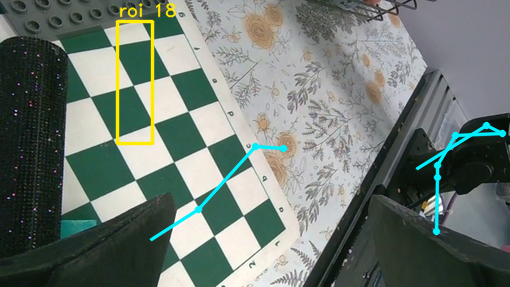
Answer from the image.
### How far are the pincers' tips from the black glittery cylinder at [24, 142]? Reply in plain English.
I'd put it at 158 mm.

